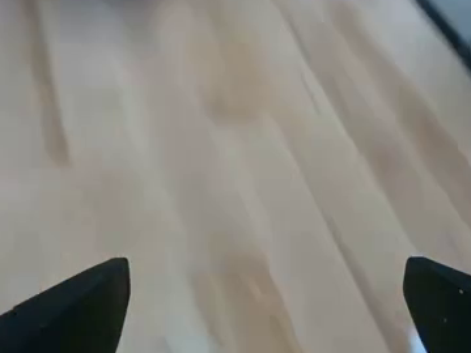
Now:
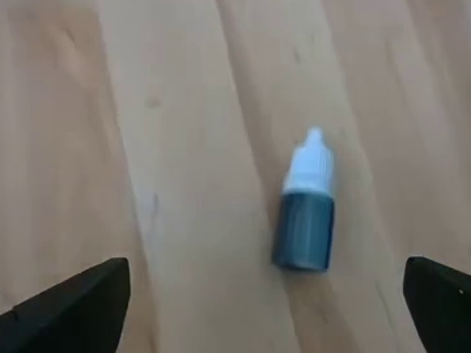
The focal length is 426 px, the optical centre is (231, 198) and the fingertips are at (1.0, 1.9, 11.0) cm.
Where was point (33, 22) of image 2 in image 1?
[231, 273]
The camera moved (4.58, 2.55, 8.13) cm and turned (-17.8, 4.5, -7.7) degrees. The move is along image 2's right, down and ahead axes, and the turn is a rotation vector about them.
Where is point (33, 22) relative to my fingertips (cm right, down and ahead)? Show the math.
Match in image 1: (231, 273)
Lens distortion: small
Corrected for the turn = (231, 273) rotated by (17.8, -4.5, 7.7) degrees = (196, 137)
Shift in x = 196 − 33 = 163 px
Pixels from centre = 196 − 231 = -35 px
Depth = (focal length × move right − pixels from centre × move ahead) / shift = (426 × 4.58 − (-35) × 8.13) / 163 = (1951.08 − (-284.55)) / 163 = 2235.63 / 163 = 13.7 cm
Right of the camera = (x − centre x) × depth / focal length = (33 − 231) × 13.7 / 426 = -6.4 cm
Down from the camera = (y − centre y) × depth / focal length = (22 − 198) × 13.7 / 426 = -5.7 cm
Offset = (right, down, depth) − fingertips = (-6.4, -5.7, 13.7) − (1.0, 1.9, 11.0) = (-7.4, -7.6, 2.7) cm
Between the fingers? no
